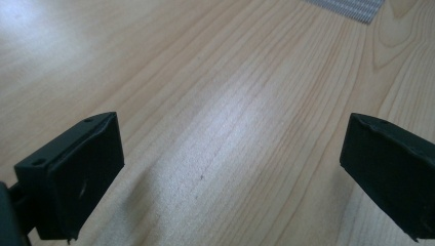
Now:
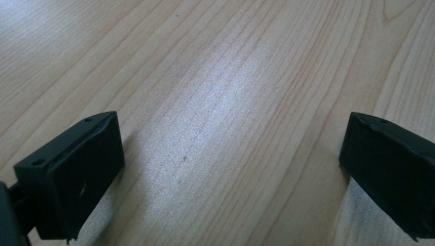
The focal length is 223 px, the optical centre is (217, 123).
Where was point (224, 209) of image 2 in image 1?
[234, 223]
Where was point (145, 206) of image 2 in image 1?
[165, 217]
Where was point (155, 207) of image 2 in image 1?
[174, 218]
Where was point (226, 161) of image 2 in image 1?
[237, 181]
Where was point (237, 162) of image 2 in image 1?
[247, 183]
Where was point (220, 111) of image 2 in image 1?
[233, 138]
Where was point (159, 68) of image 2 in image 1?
[182, 100]
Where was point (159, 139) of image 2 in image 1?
[180, 160]
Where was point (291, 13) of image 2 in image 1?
[295, 60]
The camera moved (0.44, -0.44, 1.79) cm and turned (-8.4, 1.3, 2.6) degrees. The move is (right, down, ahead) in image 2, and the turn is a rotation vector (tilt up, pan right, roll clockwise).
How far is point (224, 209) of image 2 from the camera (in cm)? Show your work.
Match in image 1: (234, 223)
Lens distortion: small
With the camera's turn undone = (234, 223) rotated by (8.4, -1.3, -2.6) degrees = (232, 185)
Disparity in y = 185 - 209 = -24 px
Pixels from centre = 185 - 123 = 62 px
Depth = (focal length * move down - pixels from centre * move ahead) / disparity = (223 * (-0.44) - 62 * 1.79) / (-24) = (-98.12 - 110.98) / (-24) = -209.1 / (-24) = 8.7 cm
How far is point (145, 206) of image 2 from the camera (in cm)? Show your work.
Match in image 1: (165, 217)
Lens distortion: small
With the camera's turn undone = (165, 217) rotated by (8.4, -1.3, -2.6) degrees = (166, 183)
Disparity in y = 183 - 206 = -23 px
Pixels from centre = 183 - 123 = 60 px
Depth = (focal length * move down - pixels from centre * move ahead) / disparity = (223 * (-0.44) - 60 * 1.79) / (-23) = (-98.12 - 107.4) / (-23) = -205.52 / (-23) = 8.9 cm
